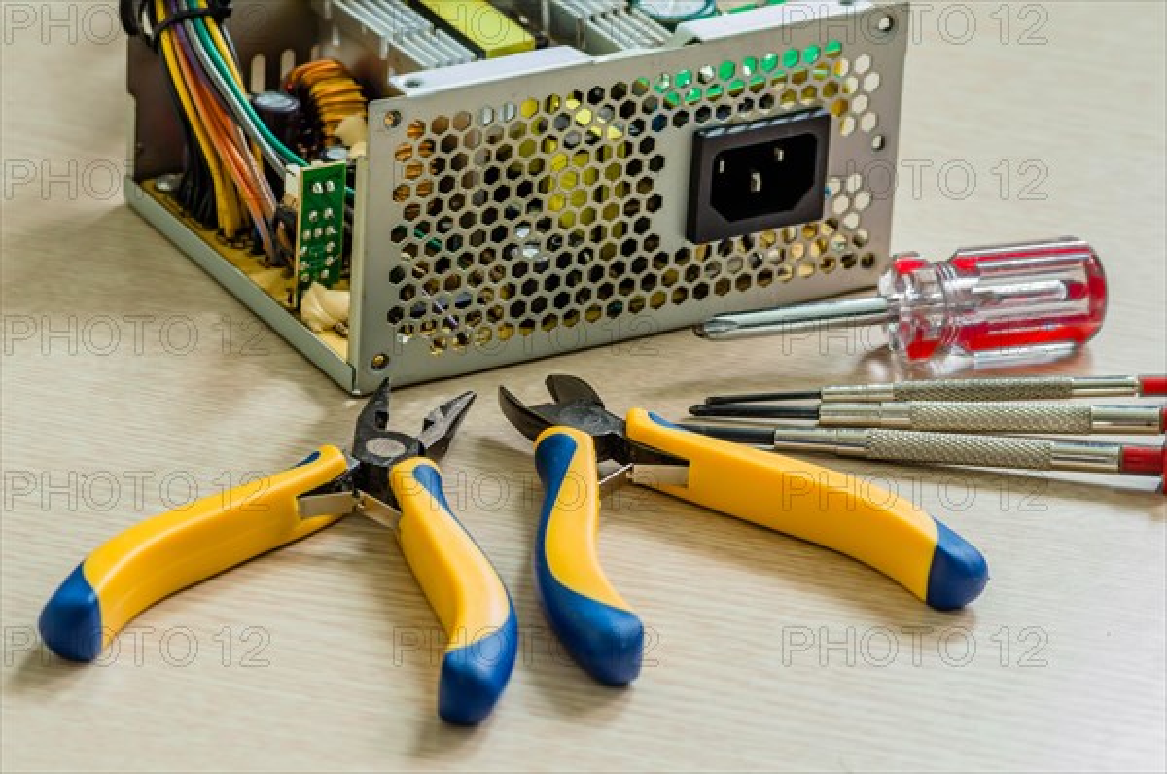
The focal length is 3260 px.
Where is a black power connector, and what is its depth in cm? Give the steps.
Position in the image: (757, 175)
Edges: (689, 212), (829, 139)
Span in pixels = √((829 - 689)² + (212 - 139)²) = 158 px
Real span ≈ 3.3 cm
Depth = focal length · real span / span in pixels = 3260 · 3.3 / 158 = 68.1 cm
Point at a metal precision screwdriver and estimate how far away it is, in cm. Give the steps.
Position in the image: (955, 448)
Edges: (683, 424), (1166, 463)
Span in pixels = √((1166 - 683)² + (463 - 424)²) = 485 px
Real span ≈ 9.4 cm
Depth = focal length · real span / span in pixels = 3260 · 9.4 / 485 = 63.2 cm
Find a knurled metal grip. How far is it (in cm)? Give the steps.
Position in the image: (998, 417)
Edges: (819, 413), (1162, 421)
Span in pixels = √((1162 - 819)² + (421 - 413)²) = 343 px
Real span ≈ 6.8 cm
Depth = focal length · real span / span in pixels = 3260 · 6.8 / 343 = 64.6 cm
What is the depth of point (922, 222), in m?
0.74
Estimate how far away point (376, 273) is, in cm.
64.8
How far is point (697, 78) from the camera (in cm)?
66.9
